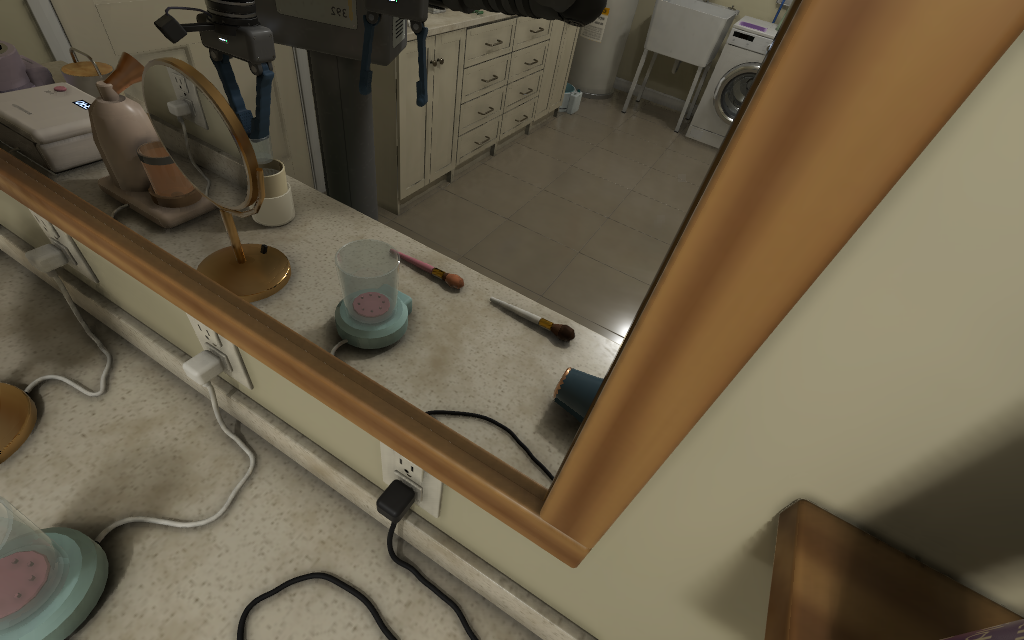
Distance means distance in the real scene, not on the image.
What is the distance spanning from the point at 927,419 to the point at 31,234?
0.95 metres

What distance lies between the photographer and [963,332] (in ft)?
0.46

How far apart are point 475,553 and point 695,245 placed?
0.43 m

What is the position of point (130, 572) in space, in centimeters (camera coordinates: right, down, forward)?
(-38.4, 25.4, 46.0)

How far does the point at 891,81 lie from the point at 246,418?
0.64 metres

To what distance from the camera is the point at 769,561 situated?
0.25 m

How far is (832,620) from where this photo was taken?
0.568 ft

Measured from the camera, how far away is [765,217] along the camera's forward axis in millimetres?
128

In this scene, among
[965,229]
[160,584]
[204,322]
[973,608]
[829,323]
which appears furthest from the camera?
[160,584]

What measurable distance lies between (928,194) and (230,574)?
24.07 inches

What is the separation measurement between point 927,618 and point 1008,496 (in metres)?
0.06

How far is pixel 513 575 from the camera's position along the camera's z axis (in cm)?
45.1

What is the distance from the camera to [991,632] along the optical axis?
0.12 meters

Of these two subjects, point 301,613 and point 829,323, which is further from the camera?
point 301,613

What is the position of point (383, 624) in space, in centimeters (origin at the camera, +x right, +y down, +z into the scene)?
(-12.9, 30.6, 46.0)

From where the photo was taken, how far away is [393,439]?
13.66 inches

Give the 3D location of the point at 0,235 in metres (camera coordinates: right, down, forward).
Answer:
(-0.747, -0.123, 0.666)

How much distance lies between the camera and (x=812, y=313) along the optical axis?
0.527ft

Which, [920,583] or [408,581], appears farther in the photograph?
[408,581]

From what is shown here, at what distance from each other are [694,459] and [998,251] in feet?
0.47

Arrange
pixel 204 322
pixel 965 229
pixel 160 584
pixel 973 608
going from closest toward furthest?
pixel 965 229 < pixel 973 608 < pixel 204 322 < pixel 160 584

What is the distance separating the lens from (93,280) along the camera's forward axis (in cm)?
58.6

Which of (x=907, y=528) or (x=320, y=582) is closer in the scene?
(x=907, y=528)
